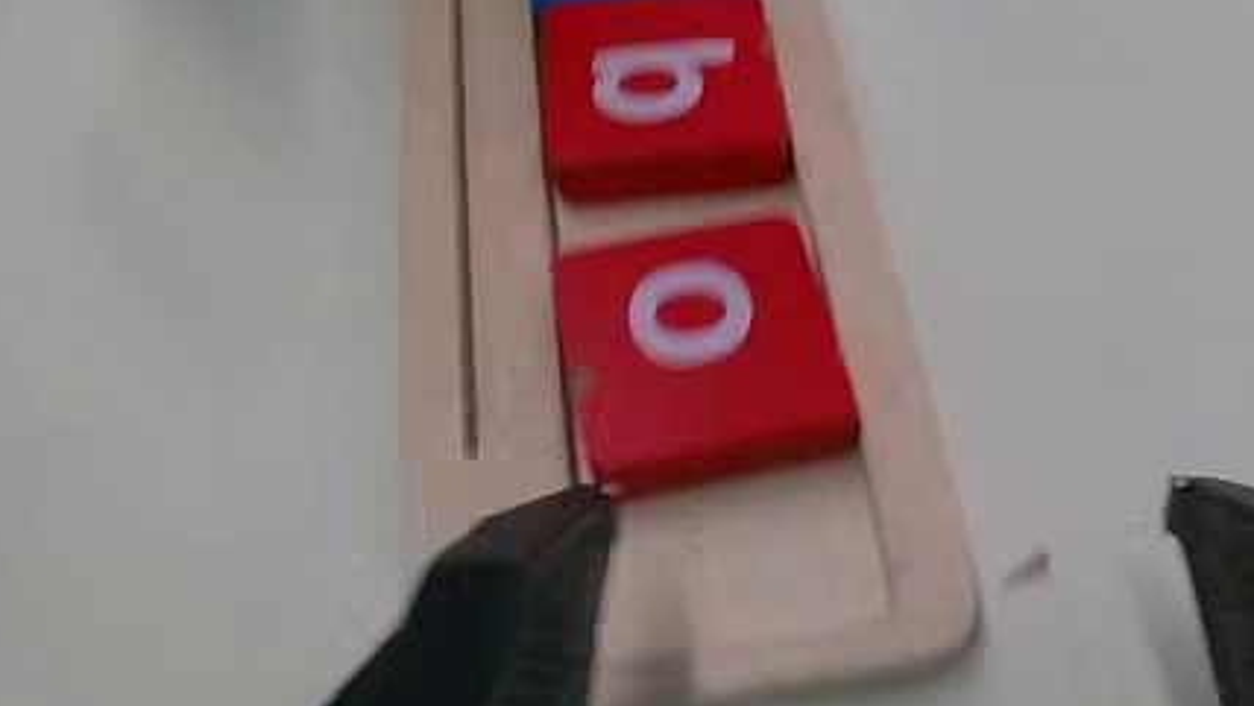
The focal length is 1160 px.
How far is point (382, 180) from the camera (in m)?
0.162
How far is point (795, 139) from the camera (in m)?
0.163
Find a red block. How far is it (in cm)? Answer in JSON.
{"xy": [701, 361], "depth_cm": 13.9}
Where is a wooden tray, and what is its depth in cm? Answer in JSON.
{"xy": [813, 575], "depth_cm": 13.4}
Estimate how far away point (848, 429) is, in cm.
13.7
